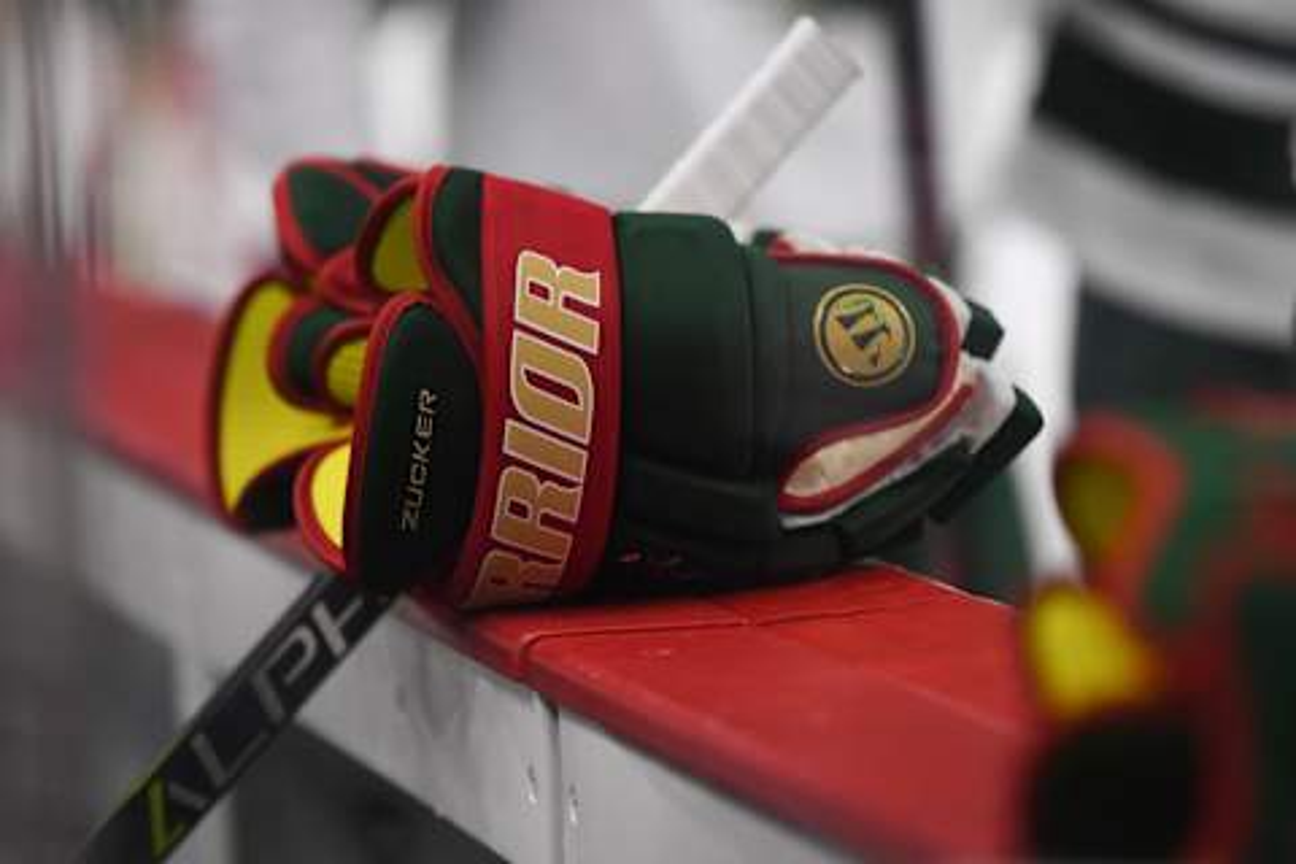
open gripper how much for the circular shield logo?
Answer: The circular shield logo is approximately 5 centimetres in width.
